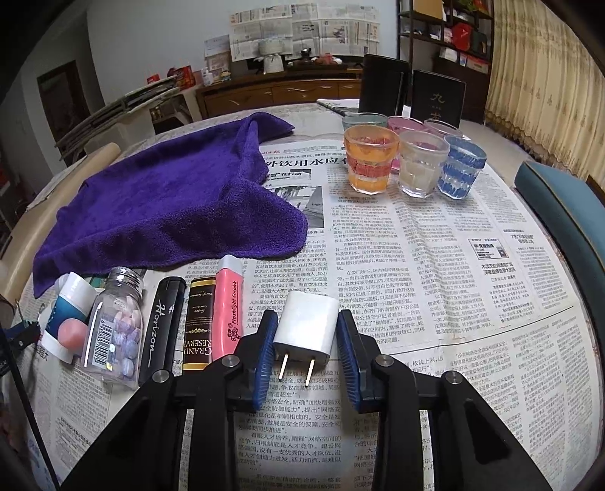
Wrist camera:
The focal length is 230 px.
(1) At which pixel can you see a black tube, and how far away, in inches?
Solution: 162,324, 5 inches
(2) Where in the image do you see a pink tube, and how far from the camera (in inches)?
Solution: 226,302, 5 inches
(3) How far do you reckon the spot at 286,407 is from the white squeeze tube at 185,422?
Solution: Can't see any white squeeze tube
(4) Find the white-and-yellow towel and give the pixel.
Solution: No white-and-yellow towel in this image
(5) How far from the camera would you say the spot at 259,241 is?
Solution: 6 inches
(6) depth check: the spot at 243,438 vs the black-and-gold tube, which is farther
Solution: The black-and-gold tube
(7) I need the actual distance from the spot at 377,94 to the spot at 261,104, not the on-screen one.
Solution: 72 inches
(8) What's farther from the viewpoint: the white plug charger or the spot at 203,90?
Solution: The spot at 203,90
